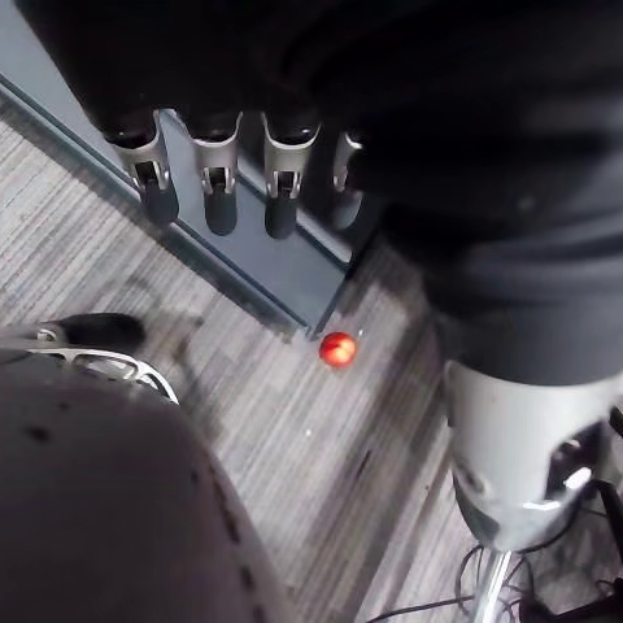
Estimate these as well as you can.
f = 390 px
<question>gripper aperture needed for the small red ball?</question>
<answer>Just about 4.7cm.</answer>
<question>What's the camera depth reading for the small red ball?</question>
<answer>Somewhere near 51.6cm.</answer>
